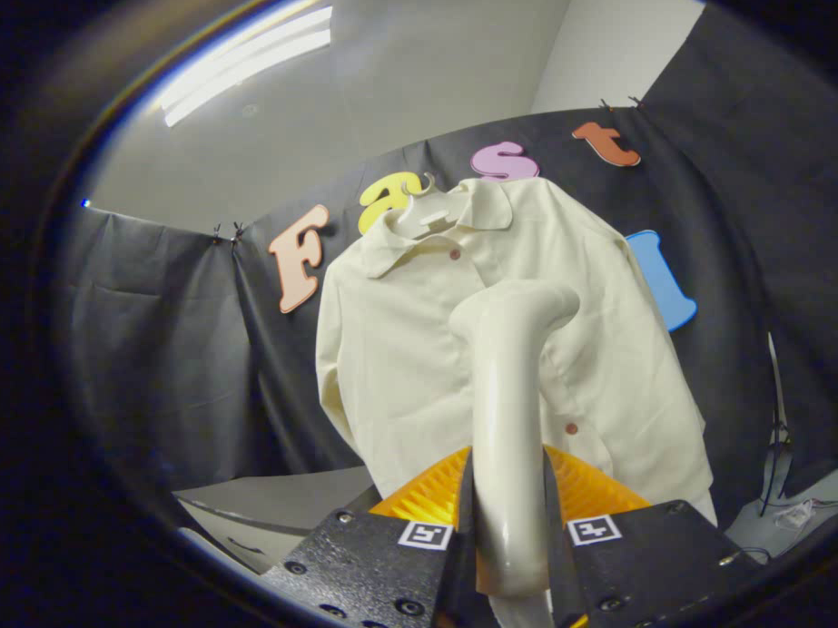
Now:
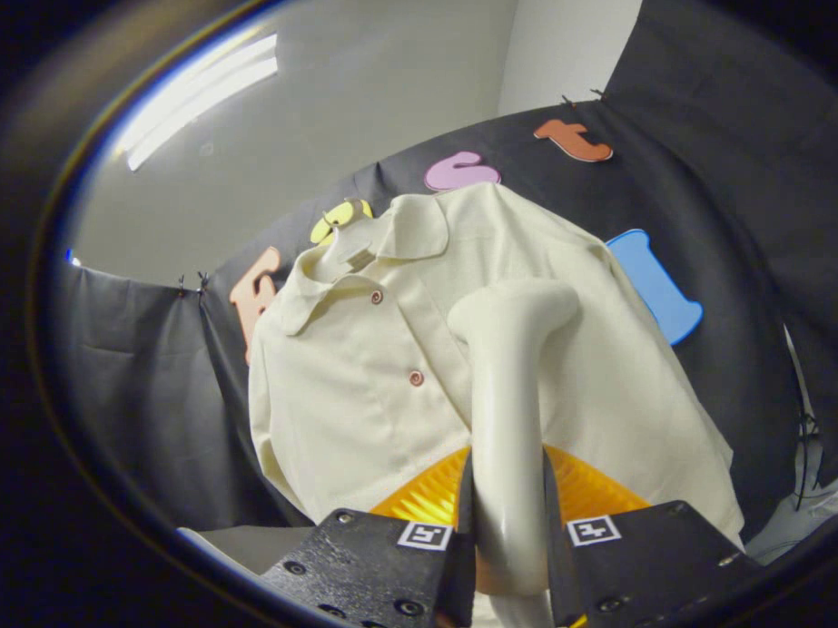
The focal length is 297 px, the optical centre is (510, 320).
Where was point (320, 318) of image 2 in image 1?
[402, 265]
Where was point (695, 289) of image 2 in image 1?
[692, 289]
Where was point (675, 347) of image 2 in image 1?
[674, 340]
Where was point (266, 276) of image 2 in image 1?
[312, 230]
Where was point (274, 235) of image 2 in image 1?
[320, 195]
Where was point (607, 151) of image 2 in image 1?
[636, 157]
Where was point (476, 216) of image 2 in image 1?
[533, 203]
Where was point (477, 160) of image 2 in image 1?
[519, 150]
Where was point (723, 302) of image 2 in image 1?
[716, 305]
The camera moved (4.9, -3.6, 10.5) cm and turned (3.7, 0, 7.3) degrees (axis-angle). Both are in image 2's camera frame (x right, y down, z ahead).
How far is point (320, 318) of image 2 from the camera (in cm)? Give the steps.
Match in image 1: (402, 265)
Lens distortion: too large to triangulate
Estimated depth ≈ 26.8 cm
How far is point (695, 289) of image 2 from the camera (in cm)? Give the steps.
Match in image 1: (692, 289)
Lens distortion: too large to triangulate
Estimated depth ≈ 60.2 cm
